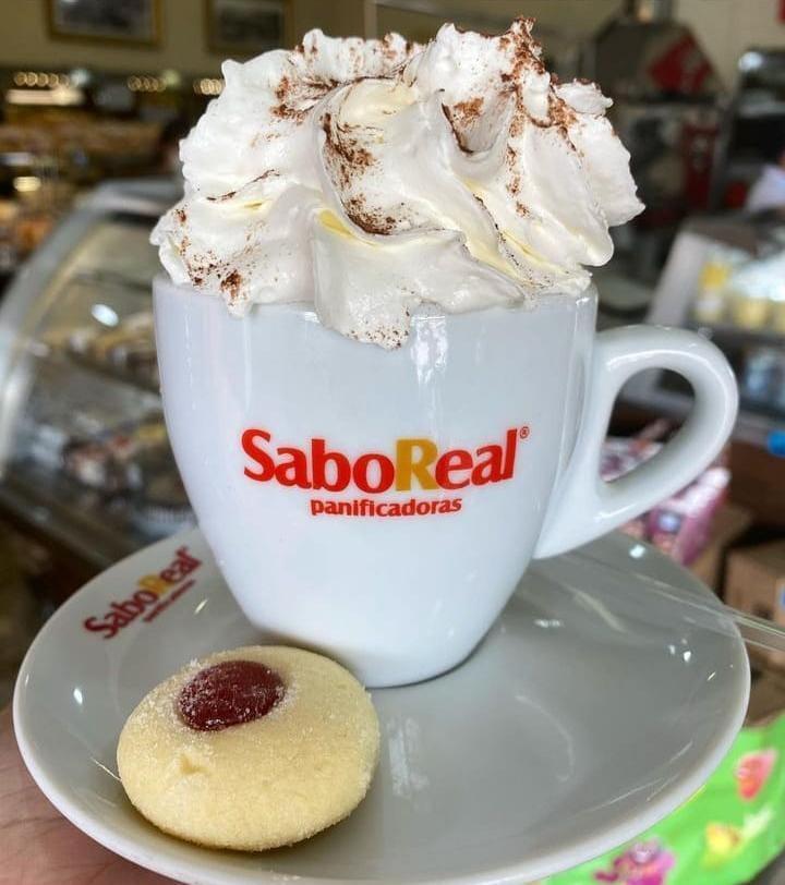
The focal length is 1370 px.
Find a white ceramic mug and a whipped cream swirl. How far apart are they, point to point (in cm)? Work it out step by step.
White ceramic mug: pixel (412, 462), depth ≈ 24.1 cm
Whipped cream swirl: pixel (396, 180), depth ≈ 24.3 cm
Gap across the image ≈ 5.0 cm
Depth gap = 24.3 - 24.1 = 0.2 cm
Total distance = √(gap across the image² + depth gap²) = √(5.0² + 0.2²) = 5.0 cm
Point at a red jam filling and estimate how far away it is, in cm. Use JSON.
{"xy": [229, 695], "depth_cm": 23.3}
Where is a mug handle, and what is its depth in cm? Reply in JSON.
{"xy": [669, 463], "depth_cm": 27.9}
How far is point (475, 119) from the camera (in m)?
0.255
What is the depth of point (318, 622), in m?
0.263
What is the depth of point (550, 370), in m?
0.248
